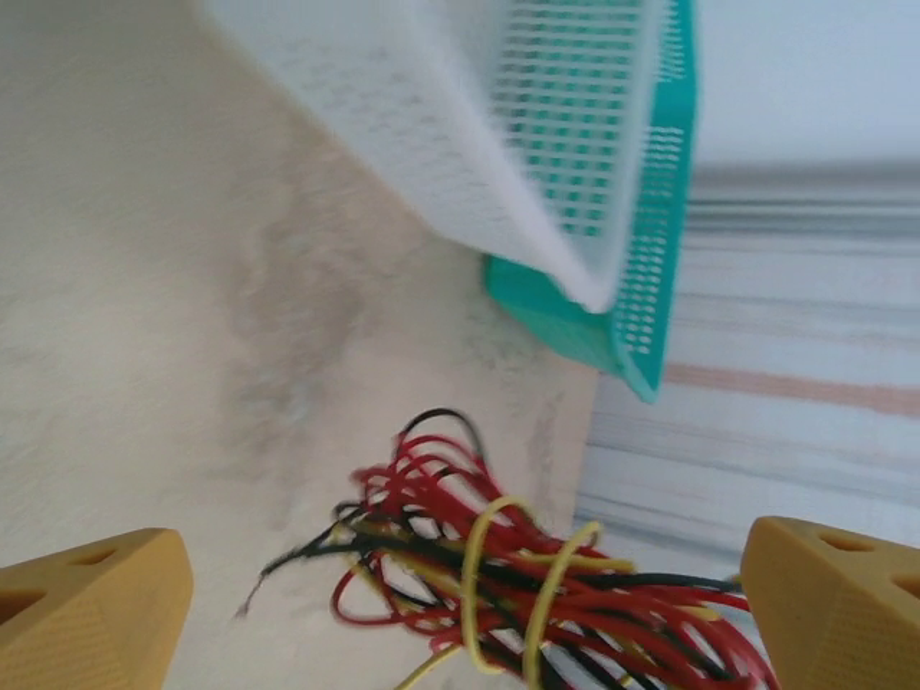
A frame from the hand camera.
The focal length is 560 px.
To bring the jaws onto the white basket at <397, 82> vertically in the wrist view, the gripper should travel 6.9 cm up.
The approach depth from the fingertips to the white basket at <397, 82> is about 8.5 cm.
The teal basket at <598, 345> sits 29.4 cm from the gripper's fingertips.
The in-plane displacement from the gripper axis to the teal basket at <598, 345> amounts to 9.3 cm to the right and 9.3 cm down.
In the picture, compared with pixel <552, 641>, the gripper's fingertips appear higher.
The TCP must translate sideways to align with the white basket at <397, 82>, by 1.6 cm to the left.
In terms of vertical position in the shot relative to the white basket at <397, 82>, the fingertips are further down.
